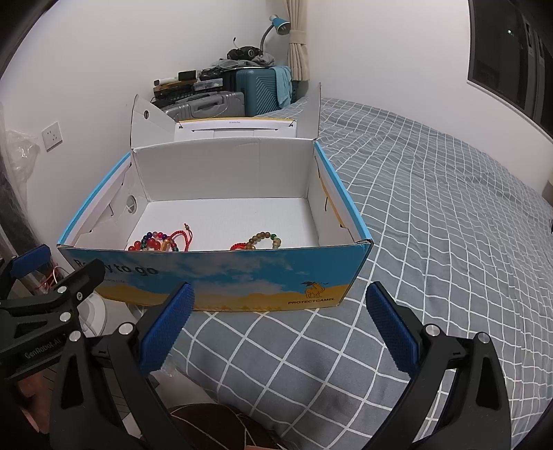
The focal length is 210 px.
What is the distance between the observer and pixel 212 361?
0.640 ft

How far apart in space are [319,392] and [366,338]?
0.083m

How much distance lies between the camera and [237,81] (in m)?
0.870

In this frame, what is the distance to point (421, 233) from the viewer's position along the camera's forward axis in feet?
1.139

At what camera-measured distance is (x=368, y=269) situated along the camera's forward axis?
0.279 meters

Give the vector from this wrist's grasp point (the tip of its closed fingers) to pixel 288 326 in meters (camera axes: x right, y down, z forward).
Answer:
(0.006, 0.076, 0.090)

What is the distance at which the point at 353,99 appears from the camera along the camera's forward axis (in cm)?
105.8

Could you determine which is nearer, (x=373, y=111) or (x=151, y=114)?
(x=151, y=114)

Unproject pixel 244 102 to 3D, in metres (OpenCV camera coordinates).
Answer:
(-0.183, -0.603, 0.913)

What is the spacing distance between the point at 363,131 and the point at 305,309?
85.6cm

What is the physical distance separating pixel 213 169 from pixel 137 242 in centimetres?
18.0

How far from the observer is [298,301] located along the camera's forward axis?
0.226 metres

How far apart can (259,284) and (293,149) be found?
0.776ft

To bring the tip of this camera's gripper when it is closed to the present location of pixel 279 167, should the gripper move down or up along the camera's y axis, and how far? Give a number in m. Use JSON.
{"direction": "up", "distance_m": 0.137}

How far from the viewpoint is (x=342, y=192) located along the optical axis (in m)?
0.225

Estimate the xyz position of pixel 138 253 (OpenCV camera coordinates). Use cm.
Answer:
(-12.2, 2.4, 15.0)

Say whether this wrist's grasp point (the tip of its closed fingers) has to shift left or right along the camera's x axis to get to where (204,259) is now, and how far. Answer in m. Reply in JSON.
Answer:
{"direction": "left", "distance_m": 0.063}

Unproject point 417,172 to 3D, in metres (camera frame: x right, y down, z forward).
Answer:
(0.456, -0.179, 0.600)

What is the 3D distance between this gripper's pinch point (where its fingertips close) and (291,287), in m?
0.076

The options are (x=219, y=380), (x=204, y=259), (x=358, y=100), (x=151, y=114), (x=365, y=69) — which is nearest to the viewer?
(x=204, y=259)

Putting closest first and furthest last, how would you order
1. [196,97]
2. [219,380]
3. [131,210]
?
1. [219,380]
2. [131,210]
3. [196,97]

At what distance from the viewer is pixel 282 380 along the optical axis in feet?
0.572

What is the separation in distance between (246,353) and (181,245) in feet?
0.625

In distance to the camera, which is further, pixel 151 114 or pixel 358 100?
pixel 358 100

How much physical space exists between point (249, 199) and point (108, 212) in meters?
0.254

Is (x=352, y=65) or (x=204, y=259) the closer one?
(x=204, y=259)

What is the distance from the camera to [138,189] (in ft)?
1.102
